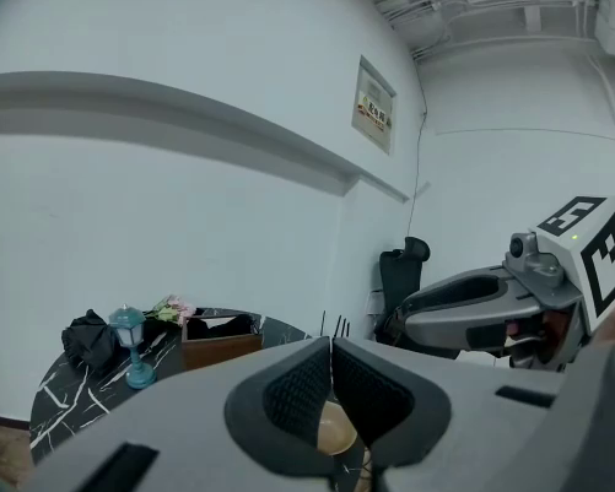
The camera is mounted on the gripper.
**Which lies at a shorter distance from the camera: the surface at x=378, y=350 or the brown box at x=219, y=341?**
It's the surface at x=378, y=350.

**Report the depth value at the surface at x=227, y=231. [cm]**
It's roughly 73.9 centimetres from the lens.

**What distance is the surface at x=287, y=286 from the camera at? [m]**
Around 0.964 metres.

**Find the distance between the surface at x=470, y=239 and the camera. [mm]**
The depth is 1054 millimetres.

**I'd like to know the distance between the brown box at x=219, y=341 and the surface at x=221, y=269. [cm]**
Looks like 39.9 centimetres.

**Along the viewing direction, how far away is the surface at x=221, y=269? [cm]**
The depth is 74.6 centimetres.

